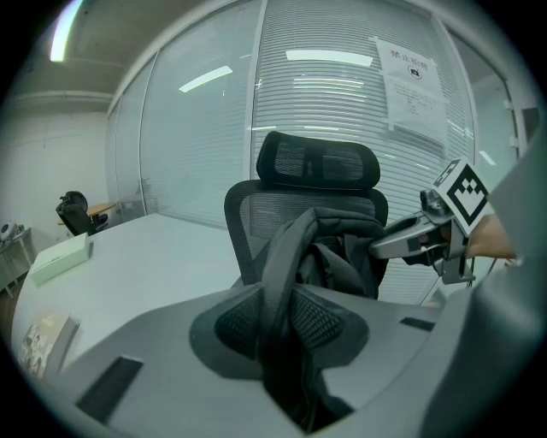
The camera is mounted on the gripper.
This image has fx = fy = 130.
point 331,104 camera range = 34.9 centimeters.
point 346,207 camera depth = 35.9 centimeters.
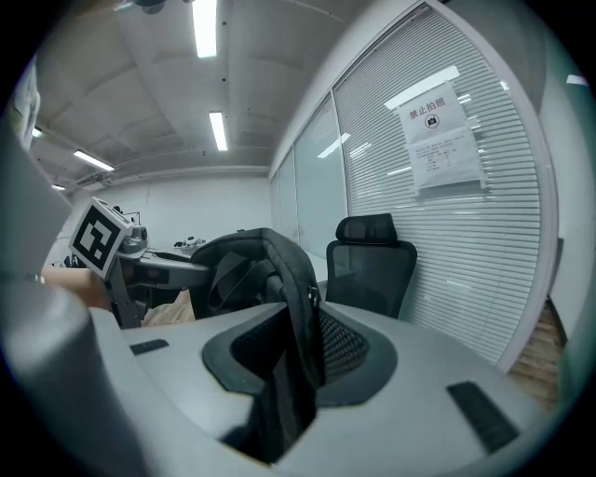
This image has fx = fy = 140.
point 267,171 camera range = 376.8 centimeters.
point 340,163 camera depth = 102.7 centimeters.
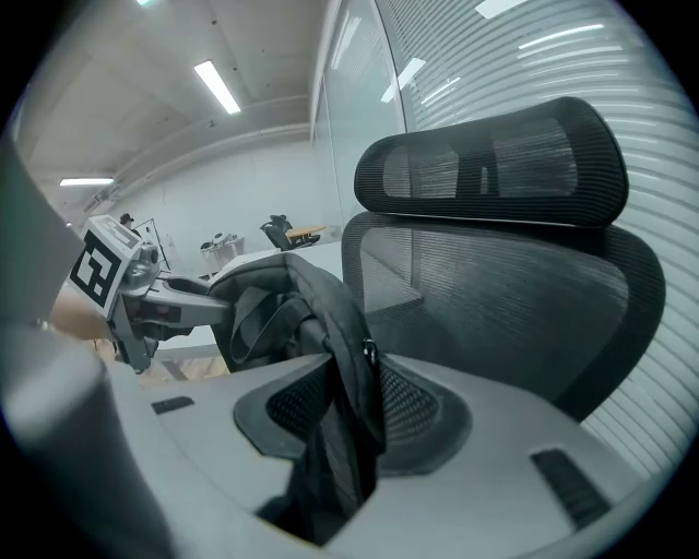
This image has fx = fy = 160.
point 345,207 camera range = 126.7 centimeters.
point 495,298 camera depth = 16.3 centimeters.
